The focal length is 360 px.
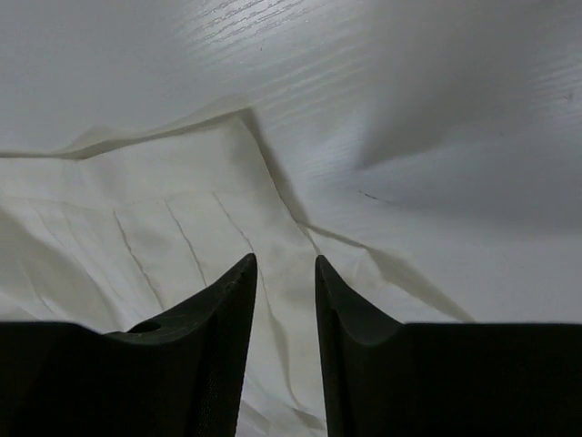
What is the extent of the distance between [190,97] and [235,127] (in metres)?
0.02

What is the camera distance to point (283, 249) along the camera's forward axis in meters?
0.21

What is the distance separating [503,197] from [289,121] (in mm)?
94

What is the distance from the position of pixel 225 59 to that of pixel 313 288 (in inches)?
5.48

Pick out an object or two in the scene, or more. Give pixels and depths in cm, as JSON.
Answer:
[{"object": "bare tabletop", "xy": [409, 91], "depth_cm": 12.9}, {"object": "cloth", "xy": [137, 219], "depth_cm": 23.8}]

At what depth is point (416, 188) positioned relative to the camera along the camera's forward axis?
6.11 inches

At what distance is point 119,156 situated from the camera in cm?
20.5

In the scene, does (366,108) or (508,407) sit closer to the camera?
(508,407)

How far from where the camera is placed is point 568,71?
109mm

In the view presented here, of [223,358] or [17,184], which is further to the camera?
[17,184]

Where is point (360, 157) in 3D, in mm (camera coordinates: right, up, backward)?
(26, 25, -154)

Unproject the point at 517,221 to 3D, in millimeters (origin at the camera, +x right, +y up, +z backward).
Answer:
(92, -2, -149)

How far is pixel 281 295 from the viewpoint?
0.784 feet

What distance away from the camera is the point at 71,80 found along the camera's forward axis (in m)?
0.18

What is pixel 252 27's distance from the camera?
5.19 inches

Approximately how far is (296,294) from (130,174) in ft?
0.41

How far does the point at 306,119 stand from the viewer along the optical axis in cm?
15.0

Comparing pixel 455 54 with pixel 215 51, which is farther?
pixel 215 51
